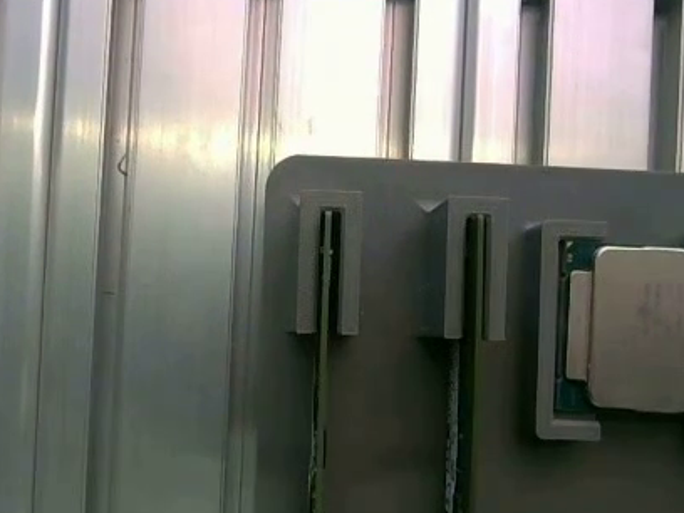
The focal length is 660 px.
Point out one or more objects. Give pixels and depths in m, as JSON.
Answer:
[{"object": "ram", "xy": [322, 413], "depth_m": 0.171}, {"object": "holder", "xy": [386, 445], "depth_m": 0.180}]

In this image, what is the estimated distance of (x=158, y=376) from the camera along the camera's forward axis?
0.183m

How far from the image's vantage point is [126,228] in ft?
0.613

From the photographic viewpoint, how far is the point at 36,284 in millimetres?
182

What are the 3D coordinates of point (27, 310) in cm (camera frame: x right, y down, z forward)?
(-9.0, 1.5, 18.1)

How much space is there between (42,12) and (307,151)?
8.7 centimetres

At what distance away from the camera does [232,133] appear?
0.634 ft

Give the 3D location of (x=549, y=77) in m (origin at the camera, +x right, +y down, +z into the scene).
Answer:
(0.060, -0.052, 0.205)

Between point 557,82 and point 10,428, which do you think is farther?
point 557,82

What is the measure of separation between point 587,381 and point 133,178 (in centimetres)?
13.7

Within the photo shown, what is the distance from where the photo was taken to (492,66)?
20.4 cm

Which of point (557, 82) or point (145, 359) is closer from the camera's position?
point (145, 359)

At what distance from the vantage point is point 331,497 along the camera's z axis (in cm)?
17.7

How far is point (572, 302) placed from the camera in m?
0.178

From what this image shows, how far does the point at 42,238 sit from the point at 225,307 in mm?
56

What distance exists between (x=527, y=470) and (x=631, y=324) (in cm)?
4.8

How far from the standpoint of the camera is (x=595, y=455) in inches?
7.31
